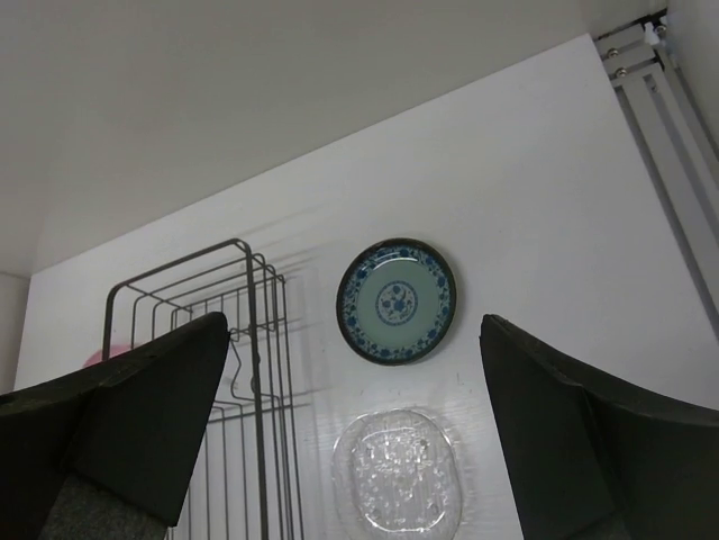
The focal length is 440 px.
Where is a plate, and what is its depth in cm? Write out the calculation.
Location: (398, 289)
Opposite edges: (396, 239), (396, 365)
Size in pixels = 365 - 239 = 126 px
Physical size ~ 14.9 cm
Depth = focal length * physical size / size in pixels = 440 * 14.9 / 126 = 52.0 cm
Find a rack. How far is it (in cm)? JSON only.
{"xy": [243, 494], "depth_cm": 54.9}
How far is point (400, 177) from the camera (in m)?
0.574
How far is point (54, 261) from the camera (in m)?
0.875
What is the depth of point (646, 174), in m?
0.440
